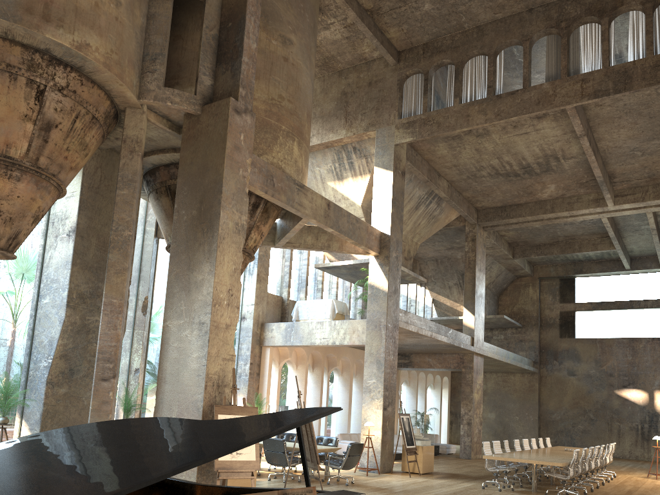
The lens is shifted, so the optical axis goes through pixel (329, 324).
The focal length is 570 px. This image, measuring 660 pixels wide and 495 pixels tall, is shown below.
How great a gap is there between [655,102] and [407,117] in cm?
602

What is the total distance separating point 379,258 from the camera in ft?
49.8

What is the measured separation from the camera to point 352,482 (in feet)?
39.7

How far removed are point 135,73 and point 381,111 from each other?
8448 mm

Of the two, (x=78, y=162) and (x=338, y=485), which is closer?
(x=78, y=162)

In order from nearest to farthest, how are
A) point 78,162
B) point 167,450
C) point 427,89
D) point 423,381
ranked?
1. point 167,450
2. point 78,162
3. point 427,89
4. point 423,381

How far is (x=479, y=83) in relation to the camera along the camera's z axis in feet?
48.4

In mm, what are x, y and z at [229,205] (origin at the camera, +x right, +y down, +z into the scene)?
(-1608, -1906, 9086)

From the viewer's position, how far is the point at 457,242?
948 inches

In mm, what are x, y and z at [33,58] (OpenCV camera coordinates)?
(-4178, -3749, 7991)

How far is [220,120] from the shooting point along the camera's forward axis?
364 inches

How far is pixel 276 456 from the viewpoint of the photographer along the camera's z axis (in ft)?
38.4

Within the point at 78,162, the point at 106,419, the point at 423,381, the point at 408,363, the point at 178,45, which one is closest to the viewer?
the point at 106,419

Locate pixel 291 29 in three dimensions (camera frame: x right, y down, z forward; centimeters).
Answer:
(-83, -639, 1227)

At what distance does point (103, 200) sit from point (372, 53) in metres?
9.15

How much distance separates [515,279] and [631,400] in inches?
317

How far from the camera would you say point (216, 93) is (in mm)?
9660

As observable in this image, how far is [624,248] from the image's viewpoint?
981 inches

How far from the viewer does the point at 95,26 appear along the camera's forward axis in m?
8.21

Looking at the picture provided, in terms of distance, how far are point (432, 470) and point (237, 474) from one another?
325 inches

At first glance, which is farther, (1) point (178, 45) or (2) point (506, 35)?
(2) point (506, 35)

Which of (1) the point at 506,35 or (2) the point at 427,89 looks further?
(2) the point at 427,89

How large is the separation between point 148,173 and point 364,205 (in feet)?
24.8
